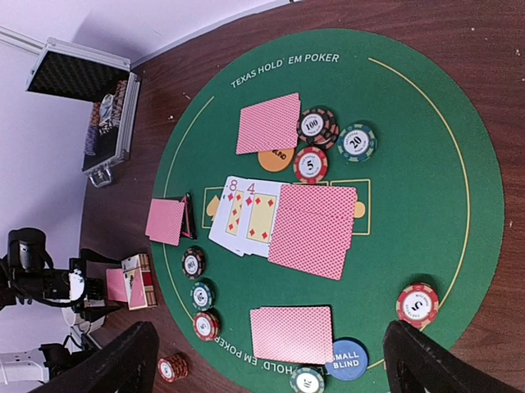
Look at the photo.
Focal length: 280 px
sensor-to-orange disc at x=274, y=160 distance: 12.9 inches.
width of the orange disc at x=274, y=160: 1.0 inches.
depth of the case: 18.4 inches.
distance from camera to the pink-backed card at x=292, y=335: 11.1 inches.
